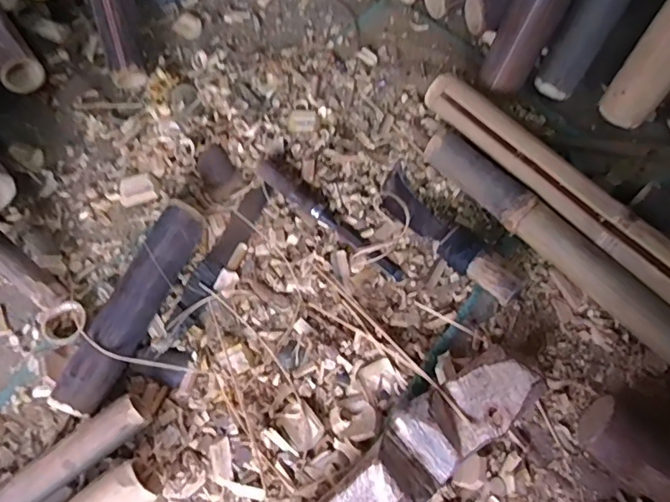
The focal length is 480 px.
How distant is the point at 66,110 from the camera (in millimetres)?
747

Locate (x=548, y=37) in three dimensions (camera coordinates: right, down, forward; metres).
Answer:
(0.282, -0.281, 0.623)

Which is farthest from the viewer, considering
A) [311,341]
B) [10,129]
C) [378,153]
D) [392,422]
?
[10,129]

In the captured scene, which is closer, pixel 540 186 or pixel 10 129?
pixel 540 186

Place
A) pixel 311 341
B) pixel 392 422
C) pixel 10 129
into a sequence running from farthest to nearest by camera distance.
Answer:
pixel 10 129 > pixel 311 341 > pixel 392 422

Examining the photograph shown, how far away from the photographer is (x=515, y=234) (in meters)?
0.61

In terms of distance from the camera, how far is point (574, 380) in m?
0.56

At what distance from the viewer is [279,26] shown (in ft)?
2.59

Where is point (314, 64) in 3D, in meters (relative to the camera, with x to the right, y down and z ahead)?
(-0.030, -0.289, 0.749)

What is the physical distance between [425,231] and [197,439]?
14.73 inches

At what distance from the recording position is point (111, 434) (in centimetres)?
53.8

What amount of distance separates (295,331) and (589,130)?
50.3 centimetres

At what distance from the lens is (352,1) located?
0.79 meters

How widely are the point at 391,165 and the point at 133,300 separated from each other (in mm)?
373

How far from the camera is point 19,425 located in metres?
0.59

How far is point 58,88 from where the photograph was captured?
765 millimetres

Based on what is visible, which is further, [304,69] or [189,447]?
[304,69]

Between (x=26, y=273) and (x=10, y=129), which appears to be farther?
(x=10, y=129)

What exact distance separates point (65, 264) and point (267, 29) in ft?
1.54

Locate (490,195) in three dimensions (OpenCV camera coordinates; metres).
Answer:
(0.198, -0.071, 0.606)

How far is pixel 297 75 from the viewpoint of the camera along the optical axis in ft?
2.43

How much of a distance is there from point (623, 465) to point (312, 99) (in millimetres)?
607

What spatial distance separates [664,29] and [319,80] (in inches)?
17.67
